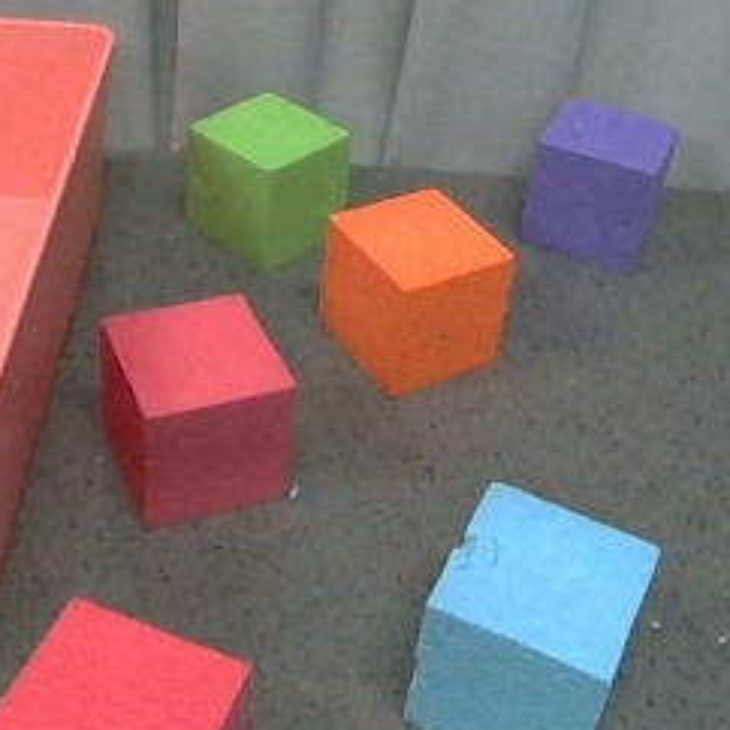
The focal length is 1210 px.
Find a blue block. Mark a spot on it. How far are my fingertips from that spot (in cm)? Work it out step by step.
Where the fingertips would meet: at (376, 472), depth ≈ 10.2 cm
Blue block: at (541, 589), depth ≈ 37.2 cm
Ahead = object depth - fingertip depth = 37.2 - 10.2 = 27.0 cm
Right of the fingertips ≈ 7.9 cm
Down from the fingertips ≈ 8.6 cm
Distance = sqrt(ahead^2 + right^2 + down^2) = sqrt(27.0^2 + 7.9^2 + 8.6^2) = 29.4 cm
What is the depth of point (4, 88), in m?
0.622
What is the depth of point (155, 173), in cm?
69.3
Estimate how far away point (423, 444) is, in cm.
51.3
